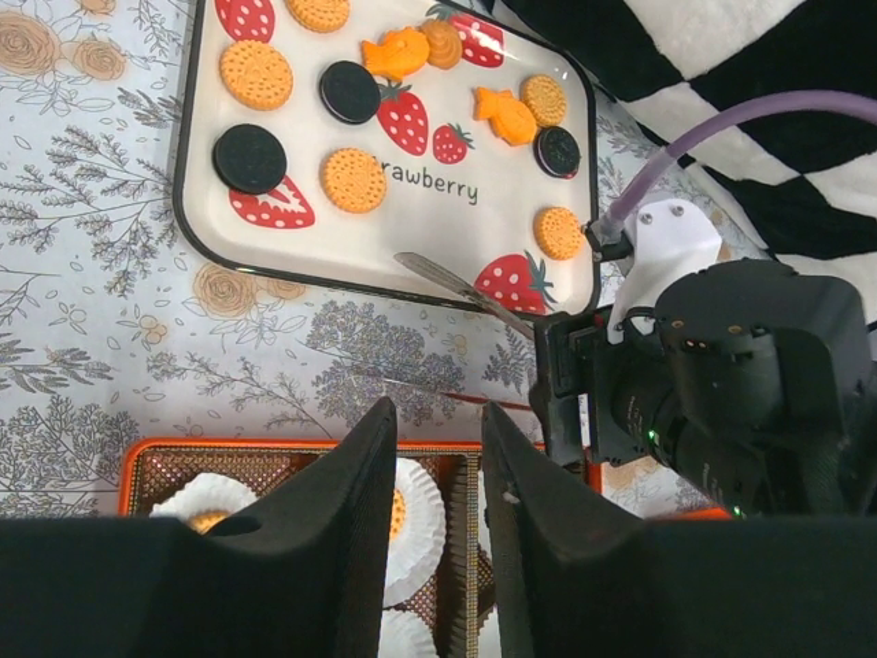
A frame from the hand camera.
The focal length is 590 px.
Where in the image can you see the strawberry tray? (469, 226)
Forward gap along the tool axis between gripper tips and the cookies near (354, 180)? 28.2 cm
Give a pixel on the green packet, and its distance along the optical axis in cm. no green packet visible
